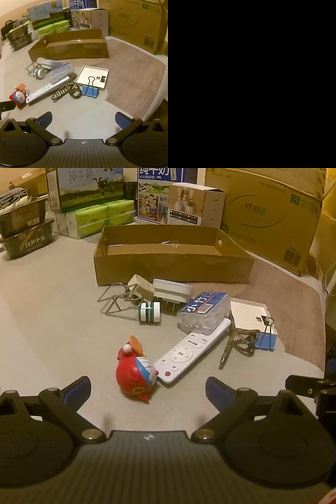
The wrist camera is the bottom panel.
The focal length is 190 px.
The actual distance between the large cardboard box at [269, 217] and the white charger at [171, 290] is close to 0.460 m.
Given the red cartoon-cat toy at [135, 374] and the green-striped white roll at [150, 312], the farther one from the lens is the green-striped white roll.
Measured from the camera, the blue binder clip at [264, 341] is 0.287 m away.
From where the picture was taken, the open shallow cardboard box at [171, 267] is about 0.354 m away.
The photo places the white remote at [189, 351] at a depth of 0.250 m.
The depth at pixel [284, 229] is 0.444 m.
